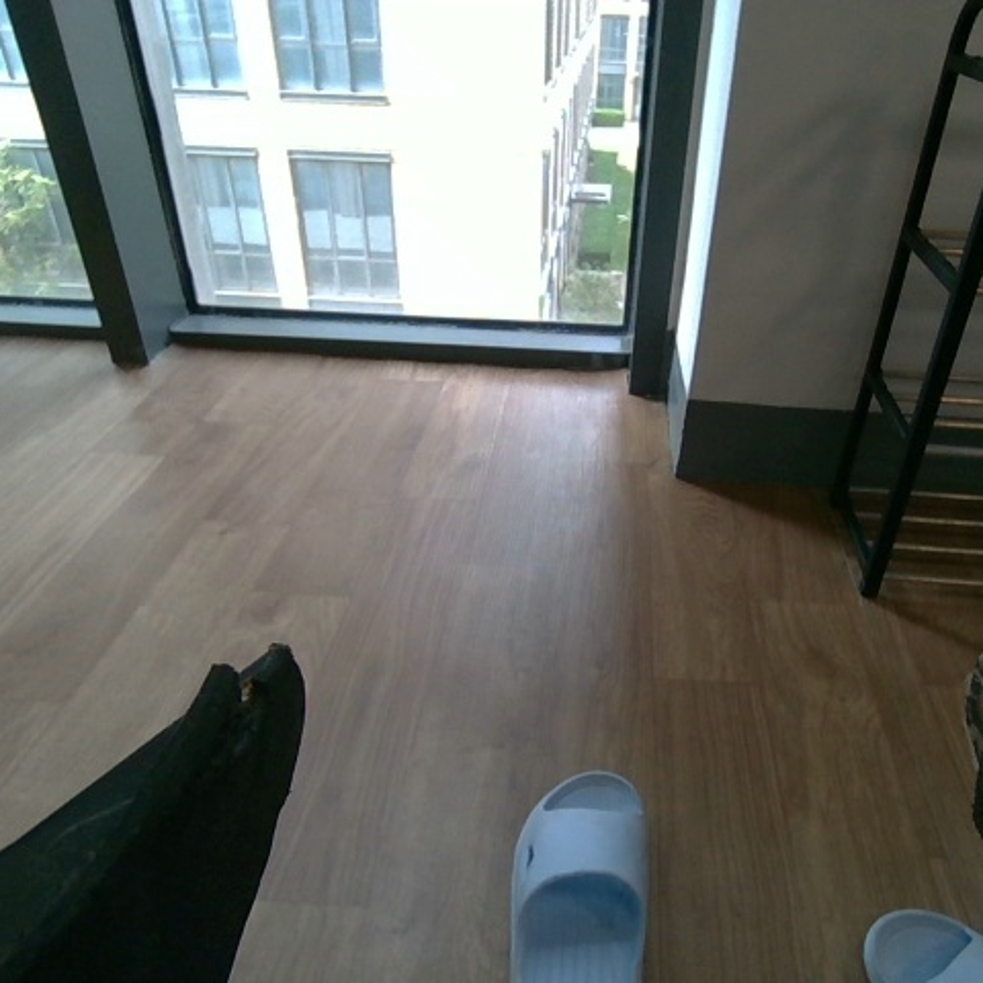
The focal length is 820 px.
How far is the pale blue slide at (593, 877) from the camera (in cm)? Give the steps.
Real span ≈ 9.0 cm
Opposite edges: (513, 877), (646, 877)
Span in the image = 646 - 513 = 133 px
Distance from the camera = focal length · real span / span in the image = 820 · 9.0 / 133 = 55.5 cm
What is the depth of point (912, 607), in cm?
84.8
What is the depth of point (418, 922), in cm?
58.0
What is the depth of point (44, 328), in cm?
153.8
